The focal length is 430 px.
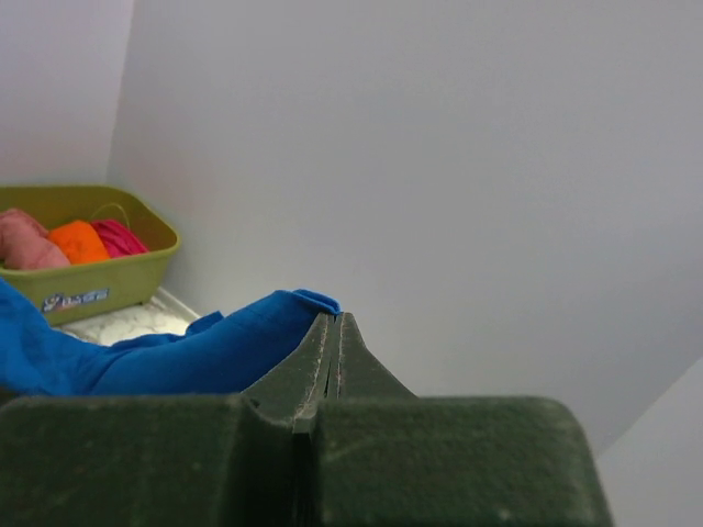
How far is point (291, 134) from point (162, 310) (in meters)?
0.505

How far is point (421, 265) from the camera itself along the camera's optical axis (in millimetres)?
777

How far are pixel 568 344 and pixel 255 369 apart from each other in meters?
0.688

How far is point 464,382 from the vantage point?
31.62 inches

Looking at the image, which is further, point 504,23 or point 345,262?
point 345,262

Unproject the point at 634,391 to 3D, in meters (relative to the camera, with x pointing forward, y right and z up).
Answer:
(0.688, 0.452, -0.203)

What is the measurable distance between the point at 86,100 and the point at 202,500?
1102 millimetres

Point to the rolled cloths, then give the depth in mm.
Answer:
[78, 242], 930 mm

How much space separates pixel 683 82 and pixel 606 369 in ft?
1.418

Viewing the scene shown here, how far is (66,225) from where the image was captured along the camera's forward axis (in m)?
0.953

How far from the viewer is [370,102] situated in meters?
0.736

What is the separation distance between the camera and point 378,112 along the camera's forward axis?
2.413 ft

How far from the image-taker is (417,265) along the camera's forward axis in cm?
77.9

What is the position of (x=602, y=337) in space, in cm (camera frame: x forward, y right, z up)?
(68.6, 39.8, -11.5)

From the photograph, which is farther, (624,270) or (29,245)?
(29,245)

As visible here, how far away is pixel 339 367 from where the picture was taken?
0.095 m

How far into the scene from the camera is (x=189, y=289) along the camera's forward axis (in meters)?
1.020

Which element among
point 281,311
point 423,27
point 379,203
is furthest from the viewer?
point 379,203
